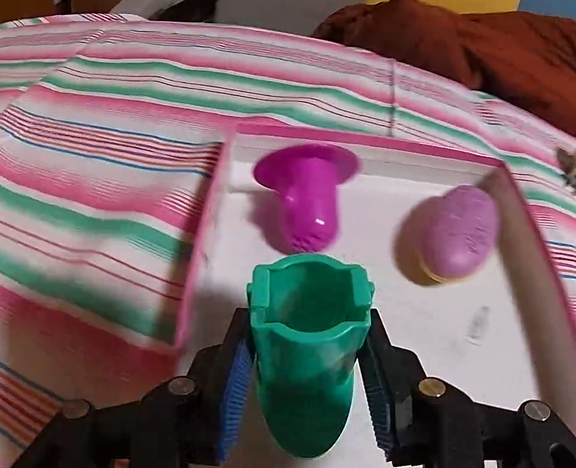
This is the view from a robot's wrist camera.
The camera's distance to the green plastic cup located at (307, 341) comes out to 3 inches.
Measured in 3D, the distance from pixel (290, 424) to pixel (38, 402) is 5 inches.
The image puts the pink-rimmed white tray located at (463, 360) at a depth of 6 inches.
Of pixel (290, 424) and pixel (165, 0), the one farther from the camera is pixel (165, 0).
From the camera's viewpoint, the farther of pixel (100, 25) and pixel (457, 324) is pixel (100, 25).
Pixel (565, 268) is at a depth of 8 inches.
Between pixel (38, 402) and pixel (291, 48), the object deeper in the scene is pixel (291, 48).
